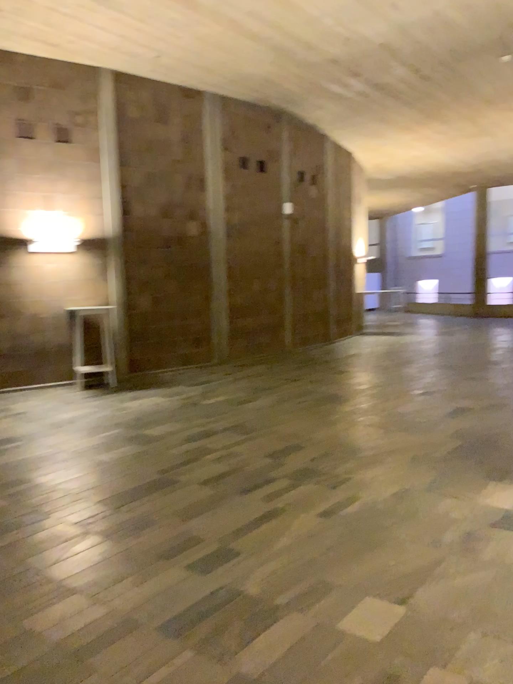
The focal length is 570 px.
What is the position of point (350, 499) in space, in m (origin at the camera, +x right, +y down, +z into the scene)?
(0.61, 1.07, 3.68)

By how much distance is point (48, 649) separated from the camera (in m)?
2.25

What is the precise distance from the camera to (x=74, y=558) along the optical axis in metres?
2.97

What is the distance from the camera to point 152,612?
8.13 feet

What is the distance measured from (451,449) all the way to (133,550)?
8.97 feet

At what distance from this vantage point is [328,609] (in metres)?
2.46

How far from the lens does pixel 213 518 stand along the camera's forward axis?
11.3 ft

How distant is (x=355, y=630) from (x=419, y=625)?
0.89 feet

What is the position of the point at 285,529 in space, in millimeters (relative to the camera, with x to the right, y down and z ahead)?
(176, 1120, 3277)

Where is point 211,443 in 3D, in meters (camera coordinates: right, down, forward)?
(-0.39, 0.95, 4.97)

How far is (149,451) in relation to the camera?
15.7 feet

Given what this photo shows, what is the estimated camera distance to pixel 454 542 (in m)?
3.05

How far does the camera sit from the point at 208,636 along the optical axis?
90.4 inches

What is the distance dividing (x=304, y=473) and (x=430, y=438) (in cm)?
135

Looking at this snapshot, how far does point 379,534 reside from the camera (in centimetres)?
318
